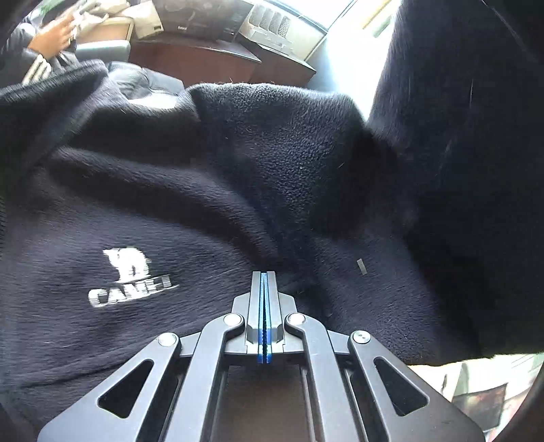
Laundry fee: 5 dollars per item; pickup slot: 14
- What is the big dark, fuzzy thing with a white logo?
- It is a dark garment that looks like a fleece jacket.
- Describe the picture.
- A gripper points at a dark fleece-like garment with a small white logo, with a cluttered room behind it.
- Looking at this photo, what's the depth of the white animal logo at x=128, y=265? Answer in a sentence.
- The camera is separated from the white animal logo at x=128, y=265 by 0.081 metres.
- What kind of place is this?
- It looks like a cluttered indoor space with furniture and assorted items in the background.
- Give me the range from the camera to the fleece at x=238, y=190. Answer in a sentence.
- The estimated depth of the fleece at x=238, y=190 from the camera is 0.122 metres.
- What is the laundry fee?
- 5 dollars per item
